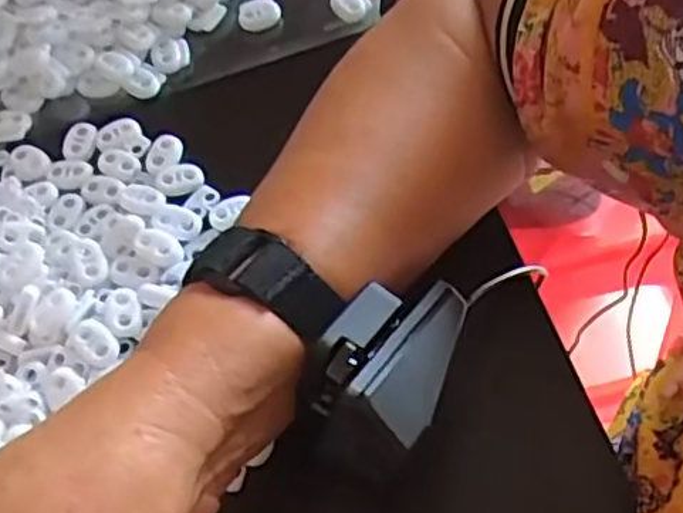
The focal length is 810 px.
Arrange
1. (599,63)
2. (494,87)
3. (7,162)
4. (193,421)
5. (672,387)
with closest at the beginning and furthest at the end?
1. (193,421)
2. (599,63)
3. (494,87)
4. (672,387)
5. (7,162)

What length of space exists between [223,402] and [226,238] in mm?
57

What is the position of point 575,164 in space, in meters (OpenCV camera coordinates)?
(0.090, -0.035, 0.305)

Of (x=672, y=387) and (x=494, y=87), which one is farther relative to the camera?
(x=672, y=387)

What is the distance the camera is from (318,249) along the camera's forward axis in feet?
0.877

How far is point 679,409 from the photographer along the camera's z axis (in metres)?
0.337

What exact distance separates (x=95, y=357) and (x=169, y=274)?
4.9cm

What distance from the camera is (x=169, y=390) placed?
0.763 ft

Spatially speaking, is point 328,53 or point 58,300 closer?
point 58,300

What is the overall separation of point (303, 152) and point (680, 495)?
172 millimetres

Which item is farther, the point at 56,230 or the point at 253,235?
the point at 56,230

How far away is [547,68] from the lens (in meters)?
0.275

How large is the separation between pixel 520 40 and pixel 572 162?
0.052 metres

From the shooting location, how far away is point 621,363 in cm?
87.5

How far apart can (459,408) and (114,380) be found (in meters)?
0.192

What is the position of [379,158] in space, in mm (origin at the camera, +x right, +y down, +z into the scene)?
(14, -35, 285)

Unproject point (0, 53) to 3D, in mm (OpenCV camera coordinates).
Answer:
(-171, -102, 420)

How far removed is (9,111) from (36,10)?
0.055m

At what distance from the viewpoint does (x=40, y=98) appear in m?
0.419

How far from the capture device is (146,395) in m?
0.230

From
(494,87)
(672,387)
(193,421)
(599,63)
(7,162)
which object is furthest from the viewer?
(7,162)

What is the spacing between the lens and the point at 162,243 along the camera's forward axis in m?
0.368

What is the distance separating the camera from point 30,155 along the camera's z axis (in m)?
0.406
